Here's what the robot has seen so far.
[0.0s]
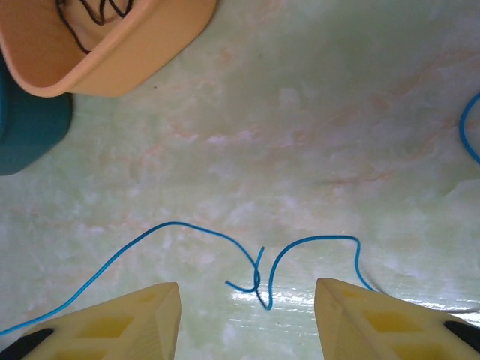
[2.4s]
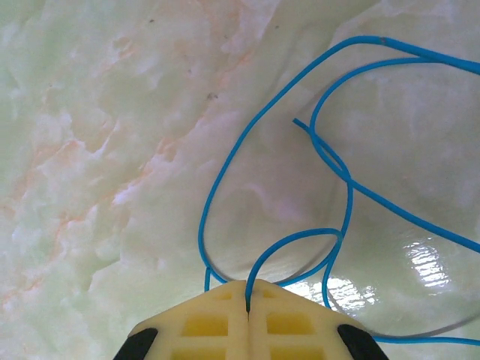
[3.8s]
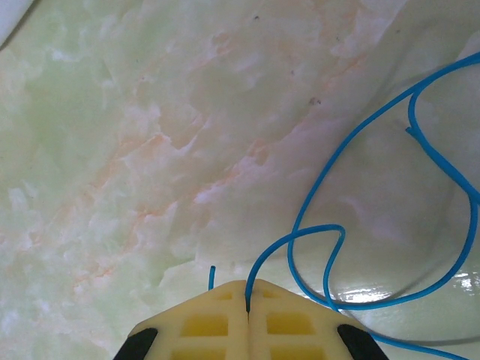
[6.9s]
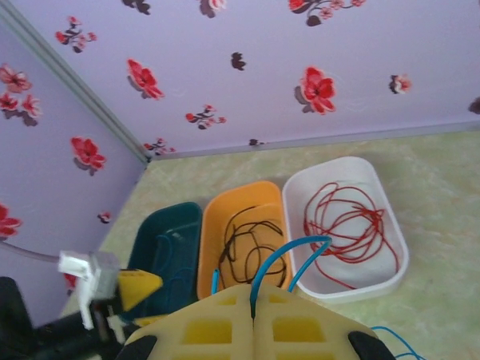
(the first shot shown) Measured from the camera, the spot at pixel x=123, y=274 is 10.2 inches away.
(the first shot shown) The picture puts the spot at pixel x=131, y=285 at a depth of 10.1 inches.
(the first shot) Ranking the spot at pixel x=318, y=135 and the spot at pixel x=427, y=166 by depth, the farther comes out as the spot at pixel x=318, y=135.
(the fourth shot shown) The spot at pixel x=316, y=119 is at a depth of 27.5 inches.
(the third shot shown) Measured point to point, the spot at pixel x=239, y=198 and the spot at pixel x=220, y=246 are 1.0 inches apart.
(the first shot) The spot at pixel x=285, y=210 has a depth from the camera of 7.6 inches.
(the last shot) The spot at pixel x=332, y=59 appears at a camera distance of 22.7 inches.
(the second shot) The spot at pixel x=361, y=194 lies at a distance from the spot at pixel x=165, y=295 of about 3.9 inches.
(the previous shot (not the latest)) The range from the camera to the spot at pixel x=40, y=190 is 6.5 inches.
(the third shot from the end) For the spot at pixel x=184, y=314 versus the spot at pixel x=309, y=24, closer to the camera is the spot at pixel x=184, y=314.
